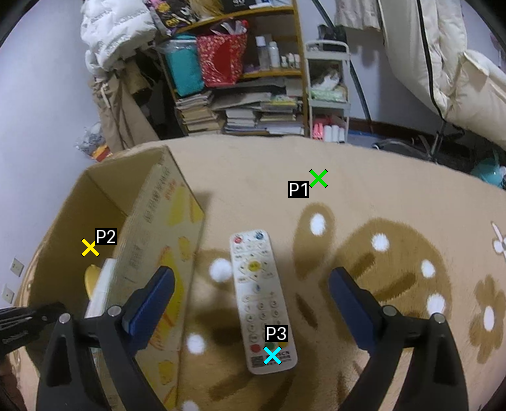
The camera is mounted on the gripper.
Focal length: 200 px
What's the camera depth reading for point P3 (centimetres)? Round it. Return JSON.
{"estimate_cm": 13}

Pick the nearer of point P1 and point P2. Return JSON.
{"estimate": "point P2"}

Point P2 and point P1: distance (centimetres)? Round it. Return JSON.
{"estimate_cm": 33}

